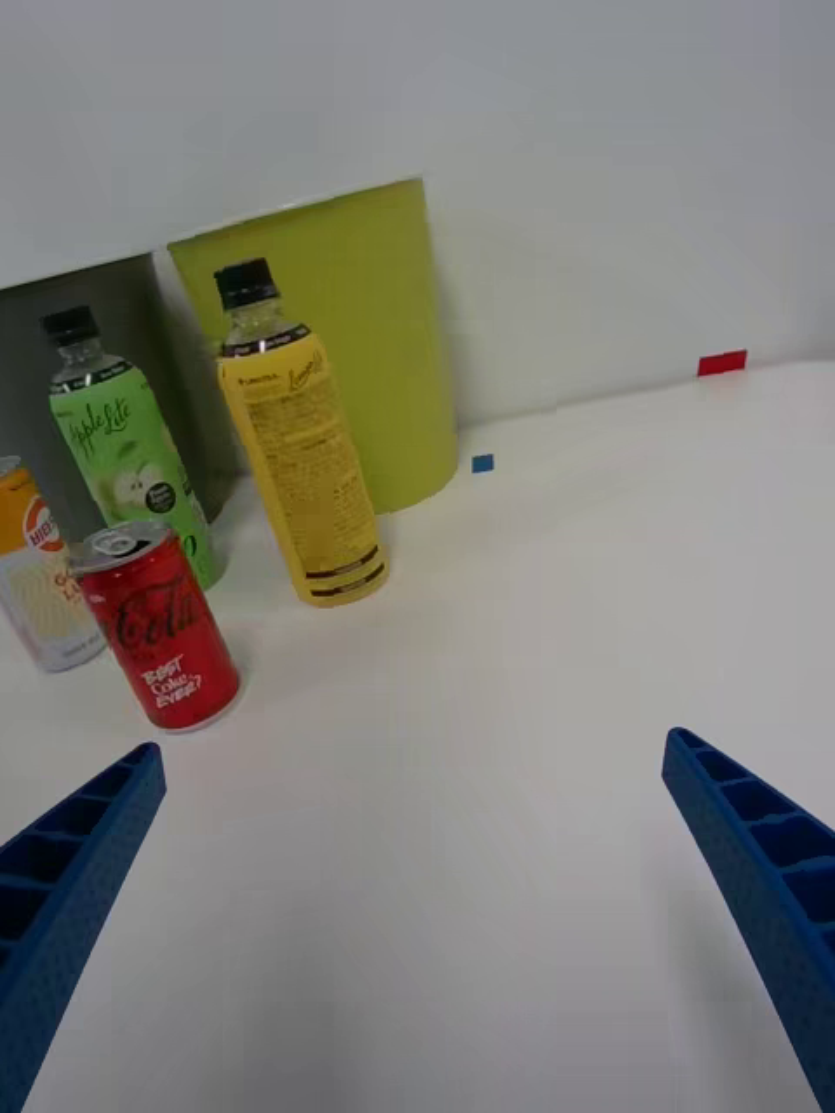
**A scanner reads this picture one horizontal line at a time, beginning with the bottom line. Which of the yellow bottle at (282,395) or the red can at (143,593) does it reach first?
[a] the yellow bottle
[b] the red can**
b

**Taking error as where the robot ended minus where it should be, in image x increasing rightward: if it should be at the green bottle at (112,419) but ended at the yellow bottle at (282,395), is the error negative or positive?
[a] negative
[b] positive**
b

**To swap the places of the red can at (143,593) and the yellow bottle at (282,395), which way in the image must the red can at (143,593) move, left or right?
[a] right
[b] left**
a

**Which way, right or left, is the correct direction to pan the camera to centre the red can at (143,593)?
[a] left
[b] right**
a

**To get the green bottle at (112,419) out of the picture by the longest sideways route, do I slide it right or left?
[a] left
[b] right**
b

